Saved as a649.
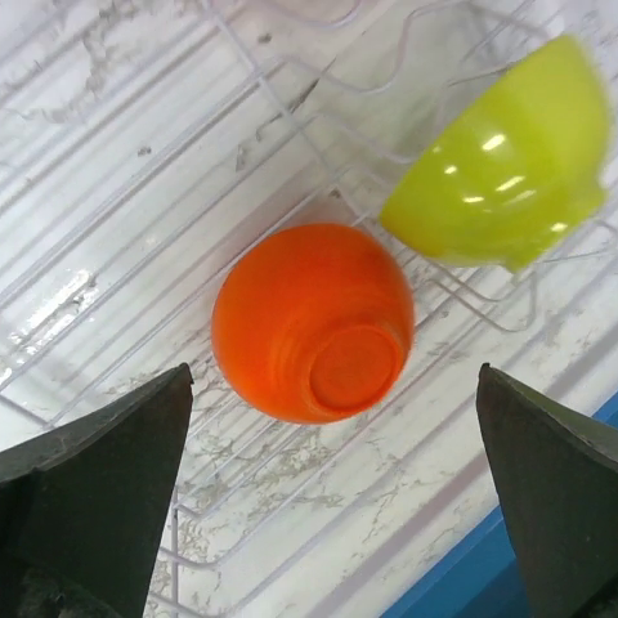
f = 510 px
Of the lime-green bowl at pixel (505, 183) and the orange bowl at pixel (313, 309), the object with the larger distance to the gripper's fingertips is the lime-green bowl.
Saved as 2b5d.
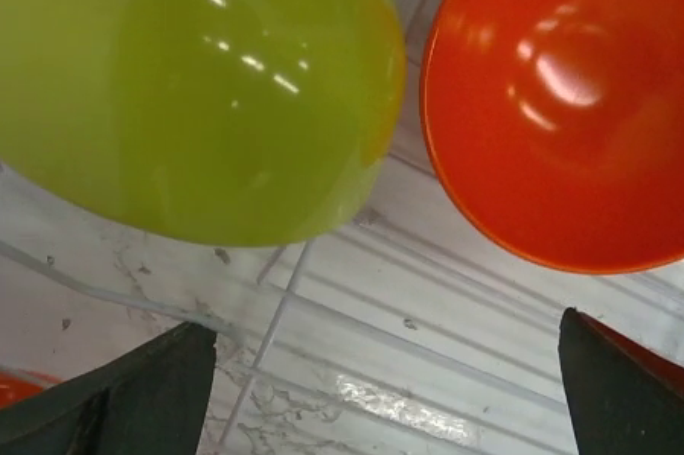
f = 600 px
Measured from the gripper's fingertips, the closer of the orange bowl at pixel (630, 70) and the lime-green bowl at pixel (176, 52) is the lime-green bowl.
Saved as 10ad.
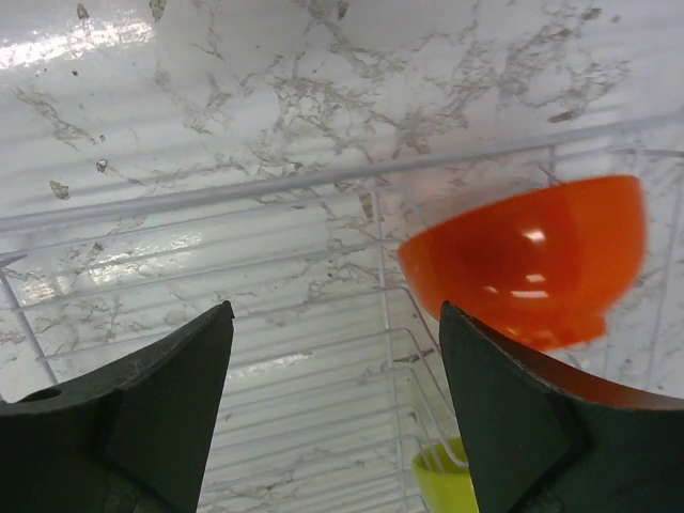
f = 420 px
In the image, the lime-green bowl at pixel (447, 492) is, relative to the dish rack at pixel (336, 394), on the right.
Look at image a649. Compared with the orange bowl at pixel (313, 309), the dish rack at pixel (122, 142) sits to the left in the photo.
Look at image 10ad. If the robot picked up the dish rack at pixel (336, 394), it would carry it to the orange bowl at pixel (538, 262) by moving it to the right in the frame.
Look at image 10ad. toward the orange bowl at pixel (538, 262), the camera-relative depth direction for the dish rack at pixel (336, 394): closer
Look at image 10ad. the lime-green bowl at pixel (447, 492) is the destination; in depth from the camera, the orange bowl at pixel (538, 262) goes farther
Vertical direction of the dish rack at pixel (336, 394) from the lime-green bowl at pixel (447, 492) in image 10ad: up
